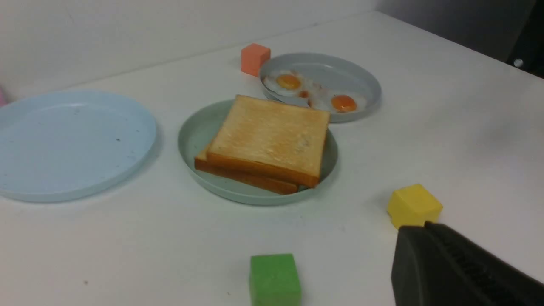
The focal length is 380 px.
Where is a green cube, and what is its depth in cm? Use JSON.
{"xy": [274, 278], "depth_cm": 28.0}
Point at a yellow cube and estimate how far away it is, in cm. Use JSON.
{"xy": [413, 204], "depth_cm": 36.1}
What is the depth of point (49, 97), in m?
0.475
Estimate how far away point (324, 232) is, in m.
0.370
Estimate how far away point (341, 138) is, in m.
0.495
